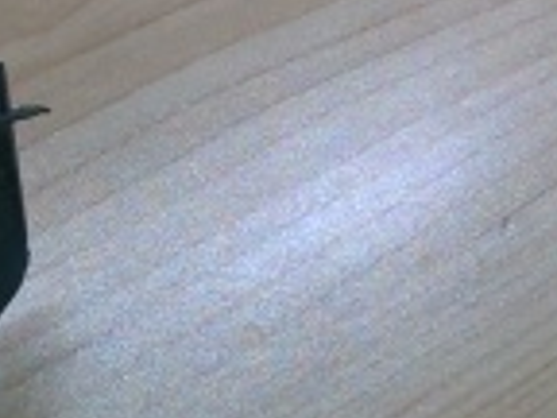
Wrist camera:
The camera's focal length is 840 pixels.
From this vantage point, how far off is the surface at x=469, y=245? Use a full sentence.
The depth of the surface at x=469, y=245 is 5.6 inches.

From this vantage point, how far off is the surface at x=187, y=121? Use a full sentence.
The surface at x=187, y=121 sits 5.6 inches from the camera.

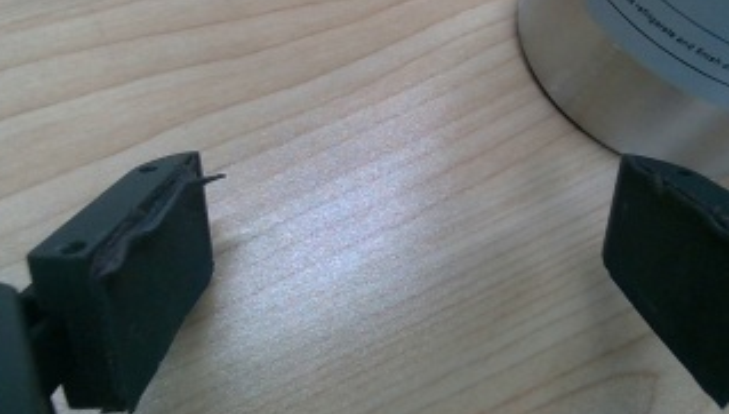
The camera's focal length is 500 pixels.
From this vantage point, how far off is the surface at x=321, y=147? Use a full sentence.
The depth of the surface at x=321, y=147 is 4.7 inches.

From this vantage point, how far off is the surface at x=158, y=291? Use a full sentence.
The surface at x=158, y=291 sits 2.9 inches from the camera.

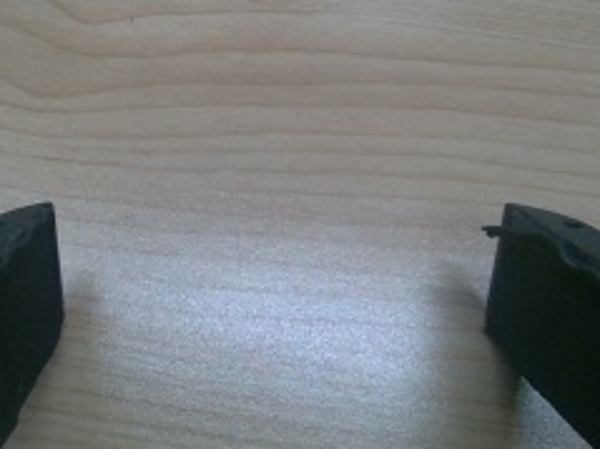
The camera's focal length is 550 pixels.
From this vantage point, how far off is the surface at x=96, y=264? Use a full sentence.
The depth of the surface at x=96, y=264 is 4.1 inches.

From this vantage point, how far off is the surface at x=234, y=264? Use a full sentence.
The surface at x=234, y=264 sits 4.3 inches from the camera.

